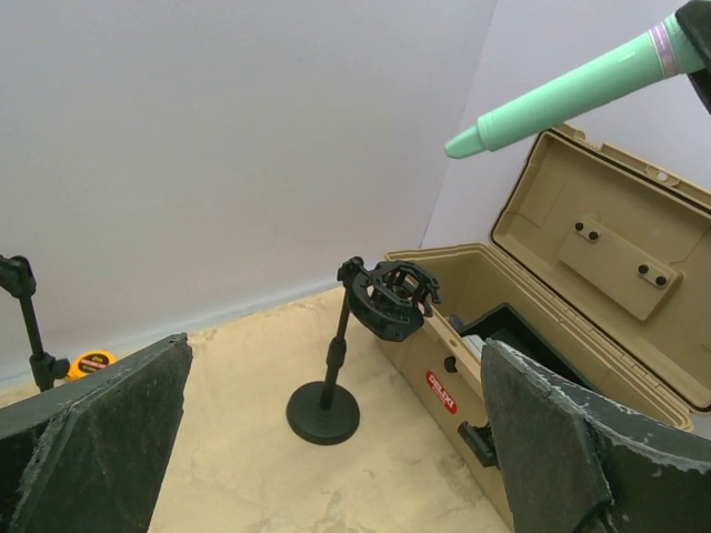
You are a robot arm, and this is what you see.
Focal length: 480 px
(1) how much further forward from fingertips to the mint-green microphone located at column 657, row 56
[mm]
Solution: Looks like 221mm.
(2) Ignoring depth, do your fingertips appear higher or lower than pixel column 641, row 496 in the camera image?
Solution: The fingertips are higher in the camera image.
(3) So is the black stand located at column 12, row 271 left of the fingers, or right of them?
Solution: Pretty sure it's left.
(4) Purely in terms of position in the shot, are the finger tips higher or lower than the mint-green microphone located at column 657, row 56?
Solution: In the shot, the finger tips appear lower than the mint-green microphone located at column 657, row 56.
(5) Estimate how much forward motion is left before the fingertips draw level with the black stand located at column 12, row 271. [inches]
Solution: Looks like 8.1in.
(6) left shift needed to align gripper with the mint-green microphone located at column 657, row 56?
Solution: No.
